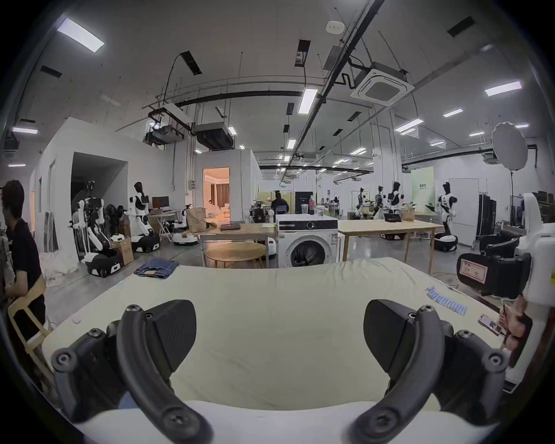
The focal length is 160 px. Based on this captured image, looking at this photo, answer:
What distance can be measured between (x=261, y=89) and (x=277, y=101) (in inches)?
57.77

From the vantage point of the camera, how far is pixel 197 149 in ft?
19.261

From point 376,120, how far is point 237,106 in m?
5.923

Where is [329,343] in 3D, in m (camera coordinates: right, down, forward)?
(0.172, 0.400, 0.431)

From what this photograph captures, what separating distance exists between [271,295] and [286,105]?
744.0cm

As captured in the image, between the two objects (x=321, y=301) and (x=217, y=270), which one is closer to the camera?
(x=321, y=301)

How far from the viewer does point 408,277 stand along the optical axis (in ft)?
2.560

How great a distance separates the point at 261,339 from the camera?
0.465 metres

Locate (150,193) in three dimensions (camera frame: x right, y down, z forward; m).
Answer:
(-4.110, -0.930, 4.244)

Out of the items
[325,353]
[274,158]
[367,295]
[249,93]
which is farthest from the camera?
[274,158]

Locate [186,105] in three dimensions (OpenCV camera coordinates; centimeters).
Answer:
(-237.3, -303.7, 310.2)

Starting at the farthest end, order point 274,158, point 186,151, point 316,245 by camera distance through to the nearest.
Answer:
point 274,158, point 186,151, point 316,245

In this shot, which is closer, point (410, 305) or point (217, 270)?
point (410, 305)

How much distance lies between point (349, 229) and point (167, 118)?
6.073m

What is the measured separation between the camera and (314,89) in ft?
8.729

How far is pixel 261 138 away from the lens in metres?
8.100

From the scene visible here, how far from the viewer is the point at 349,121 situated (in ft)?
22.696

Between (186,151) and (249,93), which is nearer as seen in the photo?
(249,93)

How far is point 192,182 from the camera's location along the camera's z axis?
227.53 inches

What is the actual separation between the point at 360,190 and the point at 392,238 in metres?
3.021

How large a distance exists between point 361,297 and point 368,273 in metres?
0.298

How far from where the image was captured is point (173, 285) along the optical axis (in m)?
0.763

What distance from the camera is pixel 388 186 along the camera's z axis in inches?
218.08
